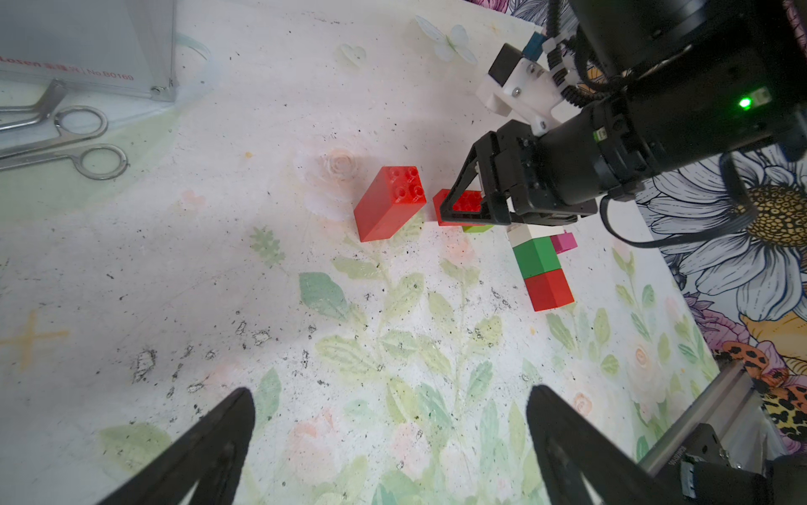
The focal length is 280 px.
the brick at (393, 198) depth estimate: 21 cm
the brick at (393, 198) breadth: 4 cm
